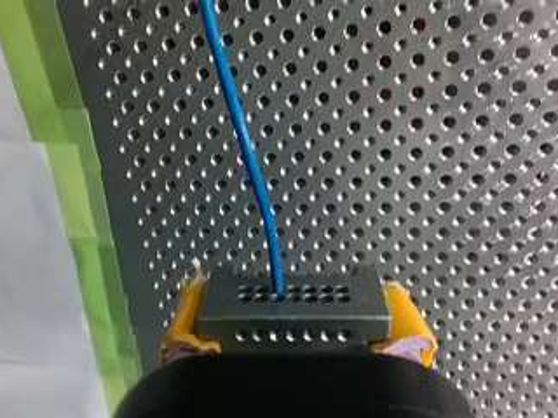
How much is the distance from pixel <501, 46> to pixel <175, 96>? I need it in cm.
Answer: 21.2 cm.
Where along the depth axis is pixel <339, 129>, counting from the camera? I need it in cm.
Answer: 35.7 cm.
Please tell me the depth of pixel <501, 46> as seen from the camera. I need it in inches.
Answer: 12.4 in.
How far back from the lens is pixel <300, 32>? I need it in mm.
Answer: 334 mm.
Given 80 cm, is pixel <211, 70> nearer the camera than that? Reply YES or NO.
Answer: YES.
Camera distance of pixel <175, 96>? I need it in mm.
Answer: 368 mm.
